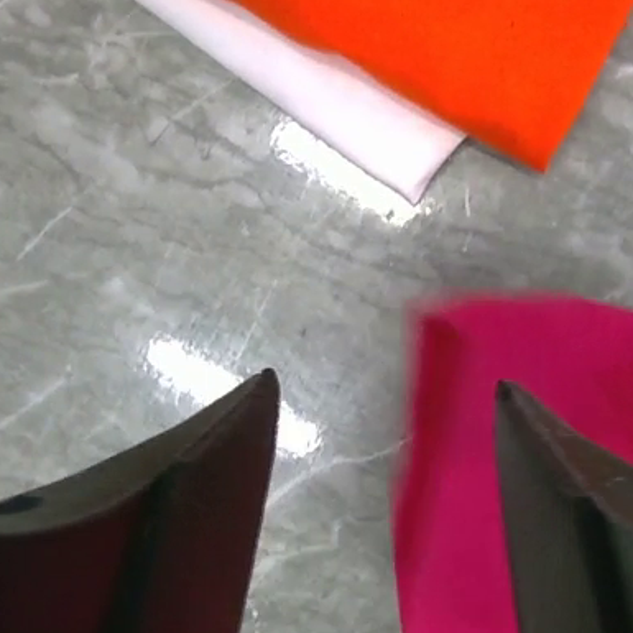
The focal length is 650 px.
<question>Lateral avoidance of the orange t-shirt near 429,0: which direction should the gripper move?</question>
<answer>left</answer>
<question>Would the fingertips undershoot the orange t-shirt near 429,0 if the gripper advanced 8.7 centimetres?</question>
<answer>yes</answer>
